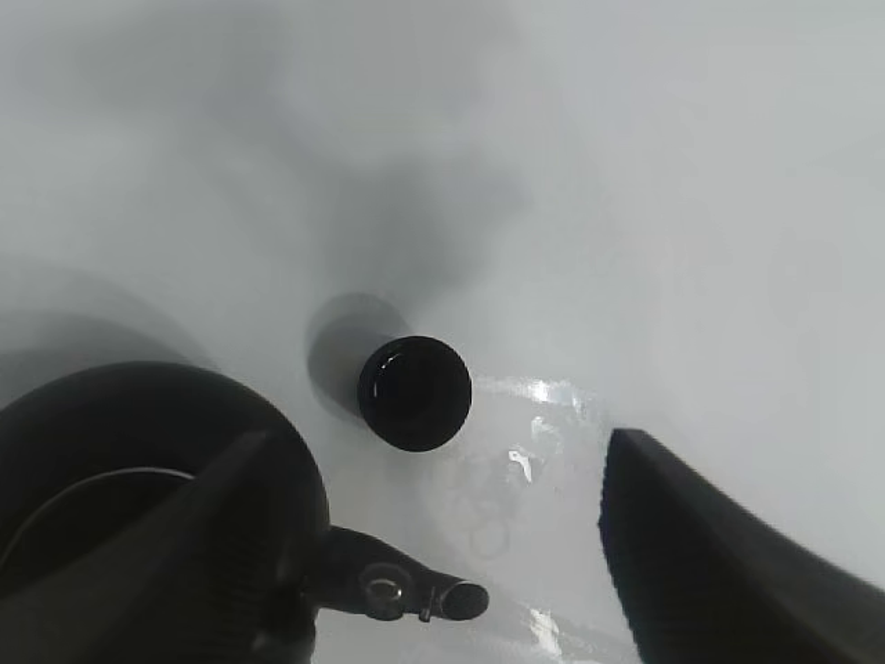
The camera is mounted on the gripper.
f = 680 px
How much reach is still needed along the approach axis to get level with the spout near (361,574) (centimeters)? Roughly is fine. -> about 9cm
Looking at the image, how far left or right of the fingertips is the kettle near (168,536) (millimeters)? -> left by 33mm
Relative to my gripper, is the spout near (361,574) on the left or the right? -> left
